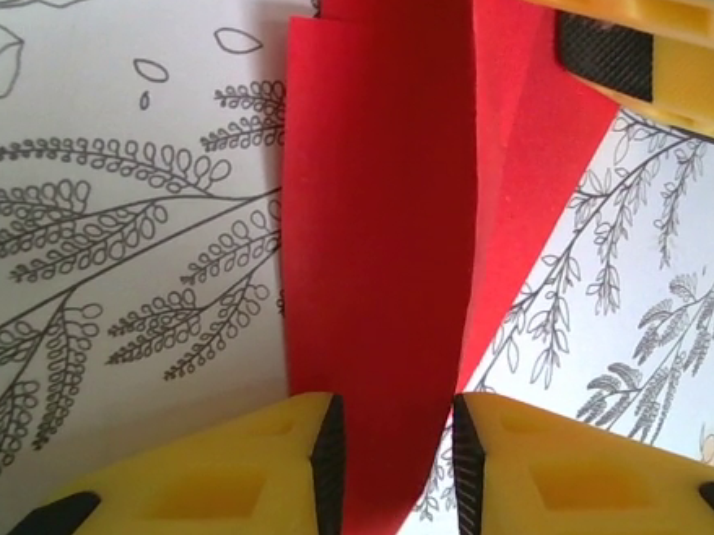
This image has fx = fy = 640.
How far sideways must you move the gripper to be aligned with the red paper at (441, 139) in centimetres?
0.6 centimetres right

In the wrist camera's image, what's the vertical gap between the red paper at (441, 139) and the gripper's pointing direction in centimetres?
3.7 centimetres up

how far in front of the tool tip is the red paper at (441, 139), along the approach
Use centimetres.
~1.8 centimetres

